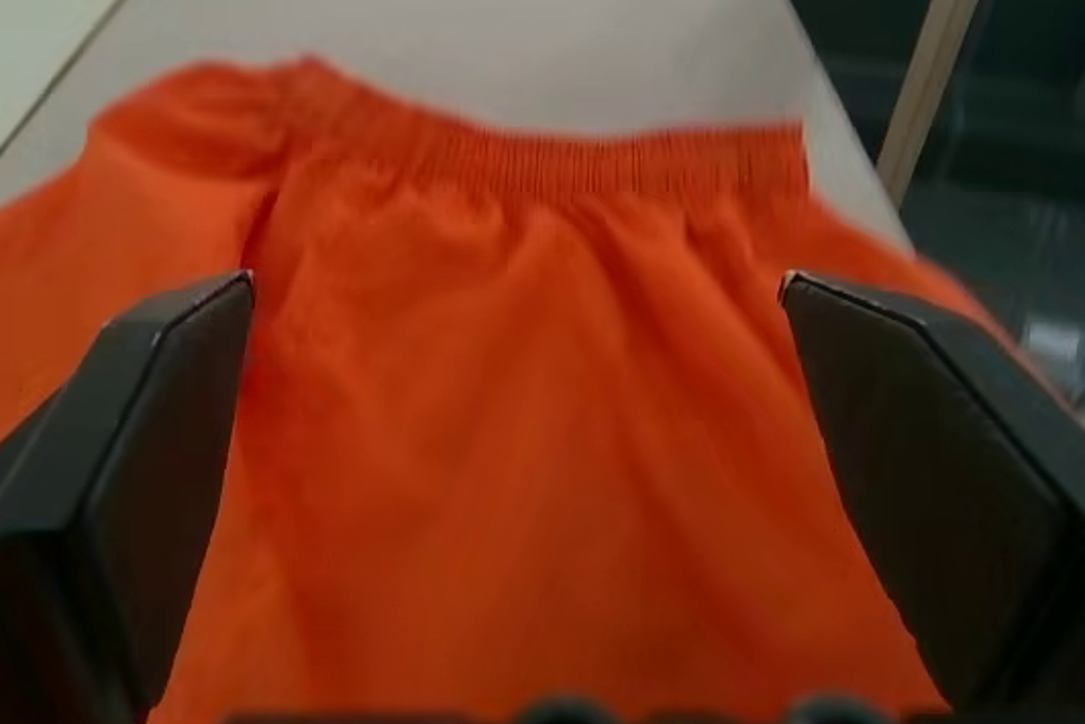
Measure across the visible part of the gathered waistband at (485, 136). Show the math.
Real size ≈ 19.8 cm
Opposite edges: (279, 109), (807, 179)
Apparent size = √((807 - 279)² + (179 - 109)²) = 533 px
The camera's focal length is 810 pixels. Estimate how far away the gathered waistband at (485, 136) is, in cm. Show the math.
Depth = focal length · real size / apparent size = 810 · 19.8 / 533 = 30.1 cm
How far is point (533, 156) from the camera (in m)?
0.284
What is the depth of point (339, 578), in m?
0.182
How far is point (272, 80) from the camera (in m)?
0.335
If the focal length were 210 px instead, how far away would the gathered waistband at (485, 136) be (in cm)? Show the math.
Depth = focal length · real size / apparent size = 210 · 19.8 / 533 = 7.8 cm
